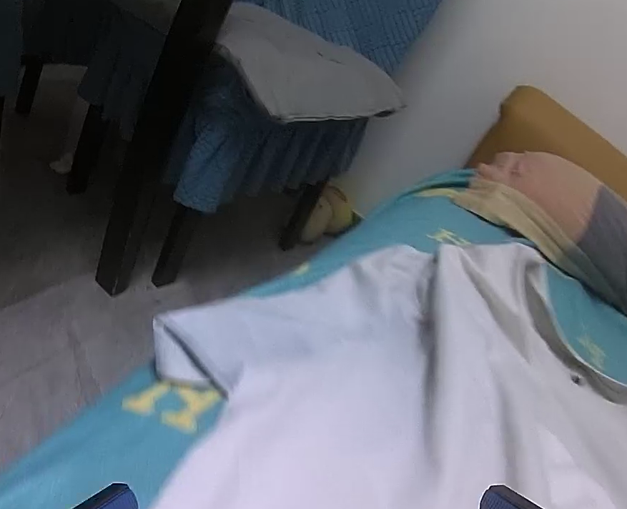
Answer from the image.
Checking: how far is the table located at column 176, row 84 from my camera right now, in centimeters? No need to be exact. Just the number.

67

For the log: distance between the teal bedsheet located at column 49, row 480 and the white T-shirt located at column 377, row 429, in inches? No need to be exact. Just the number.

6

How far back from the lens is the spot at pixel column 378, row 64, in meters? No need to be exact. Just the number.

0.96

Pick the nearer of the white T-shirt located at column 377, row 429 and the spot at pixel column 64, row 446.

spot at pixel column 64, row 446

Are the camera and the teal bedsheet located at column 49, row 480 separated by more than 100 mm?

Yes

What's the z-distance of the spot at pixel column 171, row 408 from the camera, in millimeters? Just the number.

232

